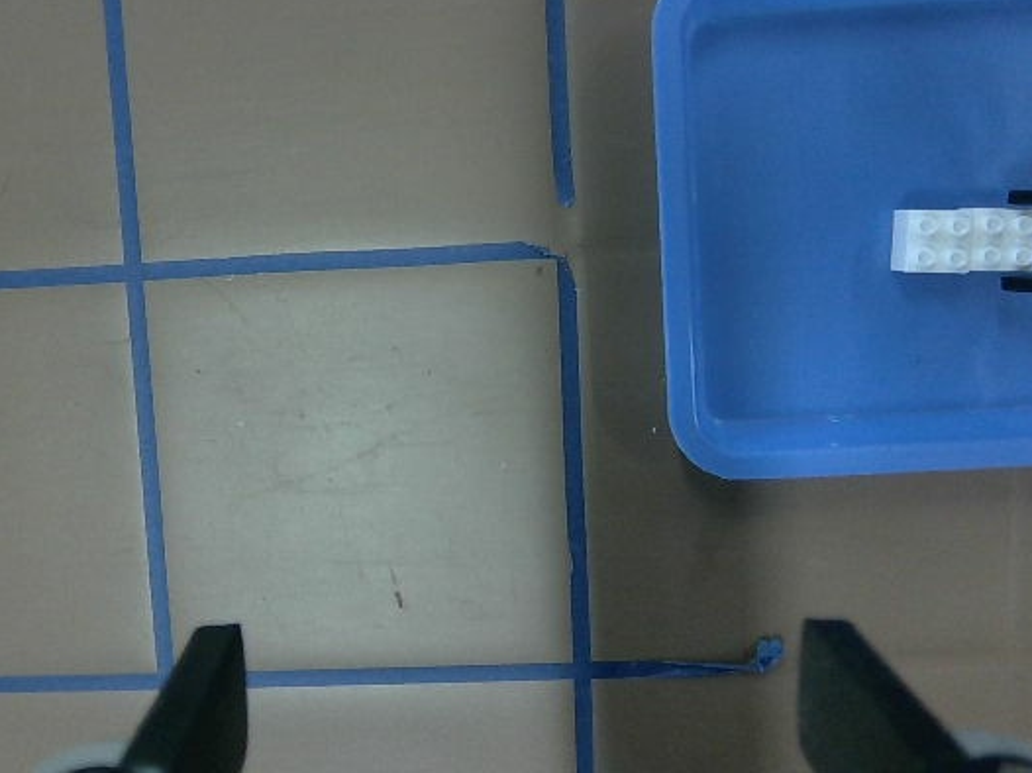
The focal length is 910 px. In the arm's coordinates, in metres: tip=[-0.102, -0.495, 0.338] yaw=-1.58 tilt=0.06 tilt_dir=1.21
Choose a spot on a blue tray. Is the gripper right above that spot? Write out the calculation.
Blue tray: at (846, 85)
Where the gripper would land: (514, 354)
Error right in the picture ≈ 0.177 m
Error up in the picture ≈ 0.145 m
Picture right, in the arm's axes = (cos(yaw), sin(yaw)) = (cos(-1.58), sin(-1.58)) = (-0.009, -1.000)
Picture up, in the arm's axes = (-sin(yaw), cos(yaw)) = (1.000, -0.009)
Move = error right × picture right + error up × picture up = 0.177 × (-0.009, -1.000) + 0.145 × (1.000, -0.009) = (0.143, -0.178) m
Target = tip + move = (-0.102, -0.495) + (0.143, -0.178) = (0.041, -0.673) m
Distance to move = √(0.143² + (-0.178)²) = 0.228 m
Lined up (within 0.02 m)? 0.228 ≥ 0.02, so no
